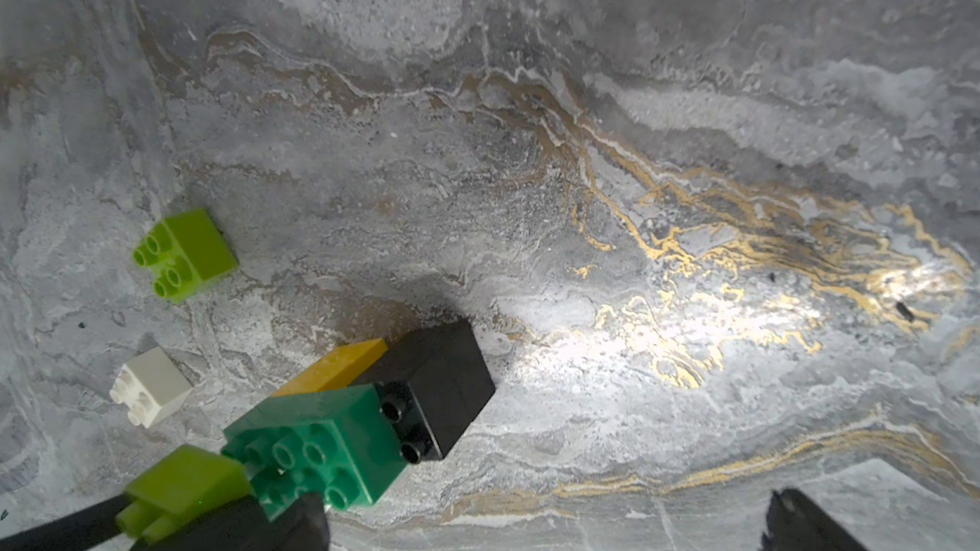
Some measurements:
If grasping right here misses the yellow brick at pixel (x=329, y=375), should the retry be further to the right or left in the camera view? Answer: Left.
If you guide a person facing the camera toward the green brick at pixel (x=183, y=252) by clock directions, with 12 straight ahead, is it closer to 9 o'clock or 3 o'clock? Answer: 3 o'clock.
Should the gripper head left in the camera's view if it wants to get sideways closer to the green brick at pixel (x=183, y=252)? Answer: Yes.
